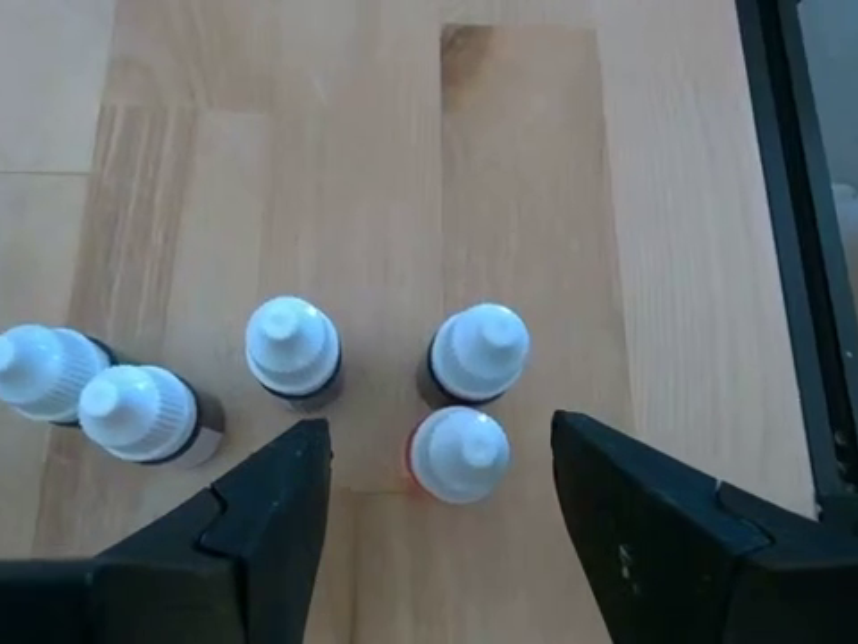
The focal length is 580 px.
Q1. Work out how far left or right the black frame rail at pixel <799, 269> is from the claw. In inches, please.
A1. From here, 4.0 in right.

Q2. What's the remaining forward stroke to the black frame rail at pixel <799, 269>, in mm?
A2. 55 mm more.

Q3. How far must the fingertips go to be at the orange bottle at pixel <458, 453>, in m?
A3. 0.013 m.

